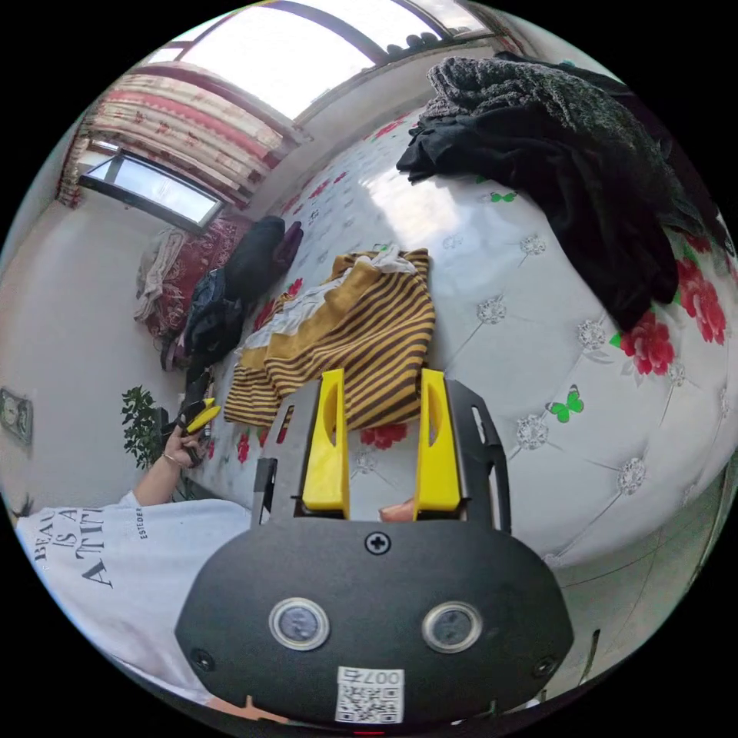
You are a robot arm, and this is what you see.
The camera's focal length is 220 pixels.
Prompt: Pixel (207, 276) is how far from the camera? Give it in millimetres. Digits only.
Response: 936

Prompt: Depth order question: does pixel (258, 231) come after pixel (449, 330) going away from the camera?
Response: yep

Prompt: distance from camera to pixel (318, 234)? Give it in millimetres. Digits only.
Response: 788

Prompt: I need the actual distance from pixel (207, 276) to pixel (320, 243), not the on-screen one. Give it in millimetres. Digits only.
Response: 745

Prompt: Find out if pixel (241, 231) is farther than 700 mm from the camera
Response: yep

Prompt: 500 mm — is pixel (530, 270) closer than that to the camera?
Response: yep

